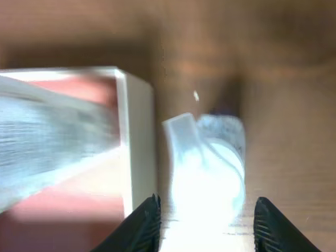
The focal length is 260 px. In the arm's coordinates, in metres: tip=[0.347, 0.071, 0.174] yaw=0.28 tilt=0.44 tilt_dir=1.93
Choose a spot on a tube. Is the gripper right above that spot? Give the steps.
Tube: at (24, 132)
Going straight down, the gripper lands at: (213, 156)
Gap right in the picture ~ -0.093 m
Gap up in the picture ~ 0.030 m
Picture right, in the arm's axes = (cos(yaw), sin(yaw)) = (cos(0.28), sin(0.28)) = (0.961, 0.276)
Picture up, in the arm's axes = (-sin(yaw), cos(yaw)) = (-0.276, 0.961)
Move = gap right * picture right + gap up * picture up = -0.093 * (0.961, 0.276) + 0.030 * (-0.276, 0.961) = (-0.098, 0.003) m
New position = tip + move = (0.347, 0.071) + (-0.098, 0.003) = (0.249, 0.074) m
Distance to move = sqrt((-0.098)**2 + 0.003**2) = 0.098 m
Lined up (within 0.02 m)? 0.098 >= 0.02, so no
